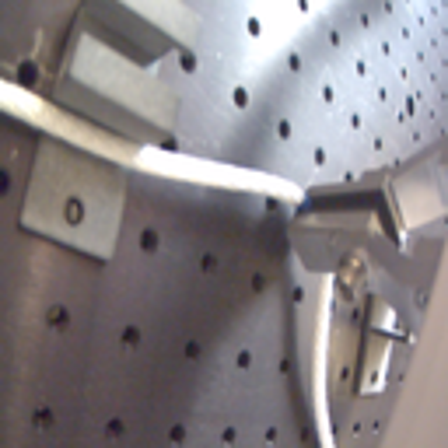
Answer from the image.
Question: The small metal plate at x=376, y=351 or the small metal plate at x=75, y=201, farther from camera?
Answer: the small metal plate at x=376, y=351

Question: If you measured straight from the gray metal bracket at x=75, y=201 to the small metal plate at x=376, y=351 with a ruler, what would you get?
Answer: 6.8 inches

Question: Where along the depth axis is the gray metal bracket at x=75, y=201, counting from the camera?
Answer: 4.1 inches

